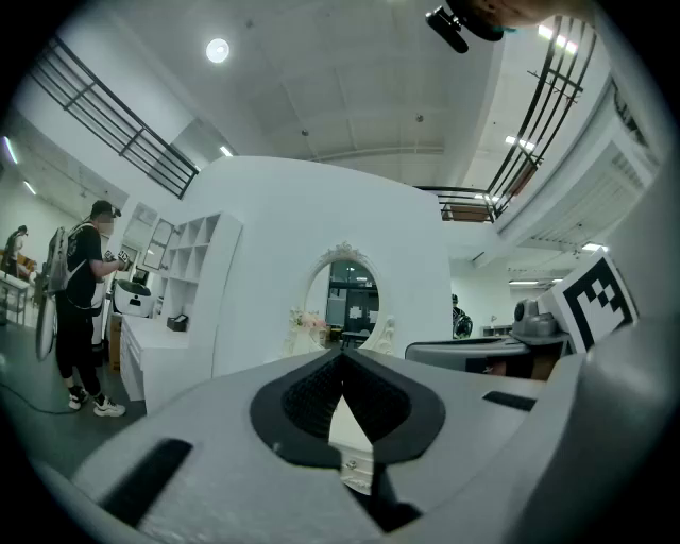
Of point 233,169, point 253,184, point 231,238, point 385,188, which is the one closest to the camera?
point 385,188

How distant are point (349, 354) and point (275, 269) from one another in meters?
1.134

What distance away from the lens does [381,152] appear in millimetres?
4187

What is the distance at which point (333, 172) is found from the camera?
1.305m

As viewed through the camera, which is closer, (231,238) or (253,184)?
(231,238)

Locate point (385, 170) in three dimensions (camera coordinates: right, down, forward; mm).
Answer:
(1499, -3302, 4725)

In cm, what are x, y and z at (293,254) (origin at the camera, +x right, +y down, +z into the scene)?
(-33.0, -10.8, 111.4)

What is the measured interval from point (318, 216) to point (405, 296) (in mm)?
831

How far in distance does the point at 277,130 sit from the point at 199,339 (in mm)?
5416

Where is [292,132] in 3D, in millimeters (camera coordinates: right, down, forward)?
(-1391, -4049, 3752)

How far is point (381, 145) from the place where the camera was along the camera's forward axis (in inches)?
158.53

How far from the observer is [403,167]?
14.741ft

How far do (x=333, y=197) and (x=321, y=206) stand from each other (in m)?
0.122

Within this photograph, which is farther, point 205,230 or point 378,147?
point 378,147

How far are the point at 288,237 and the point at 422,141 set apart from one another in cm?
509.5

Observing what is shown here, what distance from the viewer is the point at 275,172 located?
1.549 meters

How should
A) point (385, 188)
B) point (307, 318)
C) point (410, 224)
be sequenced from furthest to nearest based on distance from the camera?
point (385, 188)
point (410, 224)
point (307, 318)

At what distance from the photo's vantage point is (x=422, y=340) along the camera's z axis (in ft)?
2.490

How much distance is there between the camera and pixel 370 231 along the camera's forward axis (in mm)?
1020

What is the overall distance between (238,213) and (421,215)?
1706mm

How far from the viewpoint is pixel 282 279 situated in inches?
42.32

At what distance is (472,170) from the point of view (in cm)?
320.9

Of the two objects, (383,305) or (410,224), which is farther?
(410,224)
